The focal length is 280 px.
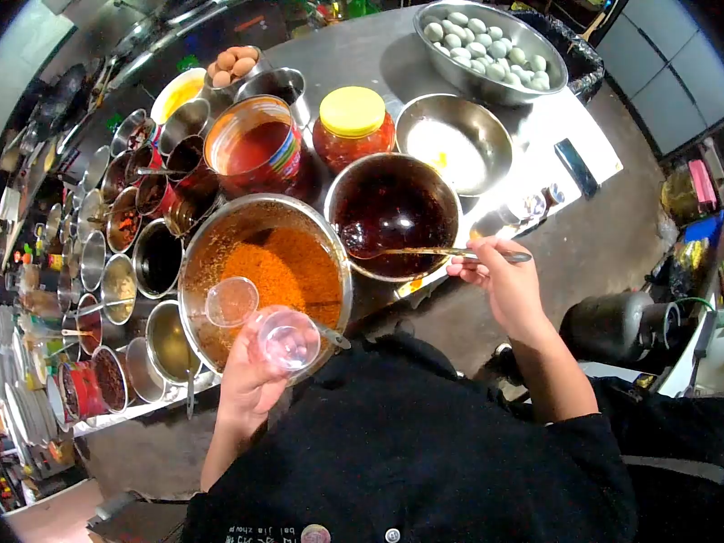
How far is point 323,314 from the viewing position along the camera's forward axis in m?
0.48

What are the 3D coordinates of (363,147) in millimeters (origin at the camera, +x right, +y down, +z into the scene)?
(3, -191, 399)

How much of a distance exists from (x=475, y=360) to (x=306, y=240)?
46.52 inches

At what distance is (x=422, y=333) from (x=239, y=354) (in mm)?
1134

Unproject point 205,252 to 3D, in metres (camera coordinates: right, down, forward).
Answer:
(-0.276, -0.035, 0.436)

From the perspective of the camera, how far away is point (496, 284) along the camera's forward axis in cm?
28.0

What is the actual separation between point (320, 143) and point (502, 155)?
36.4 cm

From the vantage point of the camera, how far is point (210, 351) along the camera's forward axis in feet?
1.29

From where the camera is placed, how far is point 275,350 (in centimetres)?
29.1

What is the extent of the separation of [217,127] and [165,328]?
0.41 m

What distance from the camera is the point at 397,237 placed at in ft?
1.48

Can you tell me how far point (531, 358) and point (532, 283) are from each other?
91mm

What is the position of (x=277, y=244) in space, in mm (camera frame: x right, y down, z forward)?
(-153, -50, 488)

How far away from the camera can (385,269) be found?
18.39 inches

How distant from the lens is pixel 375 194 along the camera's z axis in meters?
0.46

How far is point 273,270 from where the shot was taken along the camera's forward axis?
1.592ft

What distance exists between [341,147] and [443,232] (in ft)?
0.69

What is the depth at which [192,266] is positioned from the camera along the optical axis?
41.9 centimetres
